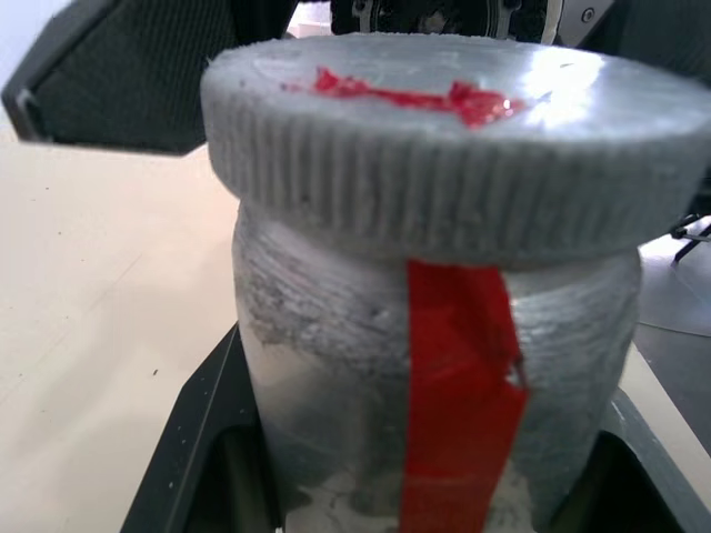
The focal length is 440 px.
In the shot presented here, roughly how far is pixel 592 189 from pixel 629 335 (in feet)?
0.082

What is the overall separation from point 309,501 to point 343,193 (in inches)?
1.71

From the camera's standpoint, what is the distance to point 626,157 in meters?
0.049

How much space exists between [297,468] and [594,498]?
0.044 meters

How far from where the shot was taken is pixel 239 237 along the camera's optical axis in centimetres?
6.1

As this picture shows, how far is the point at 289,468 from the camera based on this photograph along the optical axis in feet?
0.200

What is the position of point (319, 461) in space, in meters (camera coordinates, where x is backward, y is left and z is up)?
(-0.058, 0.005, -0.026)

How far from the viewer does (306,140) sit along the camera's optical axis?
0.170ft

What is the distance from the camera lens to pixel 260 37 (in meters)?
0.080

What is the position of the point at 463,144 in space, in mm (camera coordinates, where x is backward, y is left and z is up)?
(-48, -12, 14)

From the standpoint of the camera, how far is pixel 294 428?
0.187 ft

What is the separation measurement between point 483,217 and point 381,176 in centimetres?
1.3

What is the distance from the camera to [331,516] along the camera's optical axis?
0.061 m

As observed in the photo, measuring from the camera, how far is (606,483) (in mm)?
63

